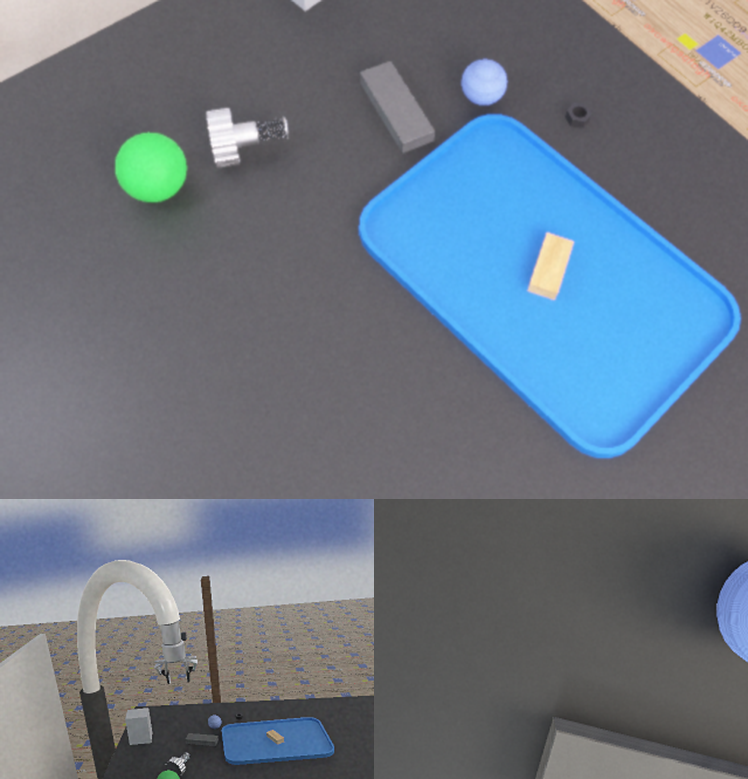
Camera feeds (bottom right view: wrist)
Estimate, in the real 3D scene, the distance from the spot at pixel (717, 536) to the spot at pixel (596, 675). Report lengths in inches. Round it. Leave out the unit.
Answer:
3
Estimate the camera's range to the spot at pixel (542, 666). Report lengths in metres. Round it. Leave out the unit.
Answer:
0.27
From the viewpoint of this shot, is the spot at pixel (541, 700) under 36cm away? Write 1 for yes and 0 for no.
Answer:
1
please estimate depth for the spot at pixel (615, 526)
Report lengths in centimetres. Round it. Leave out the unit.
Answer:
26
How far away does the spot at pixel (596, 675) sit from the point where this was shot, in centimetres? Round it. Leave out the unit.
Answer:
27
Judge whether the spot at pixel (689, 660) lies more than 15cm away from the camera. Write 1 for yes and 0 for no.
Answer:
1
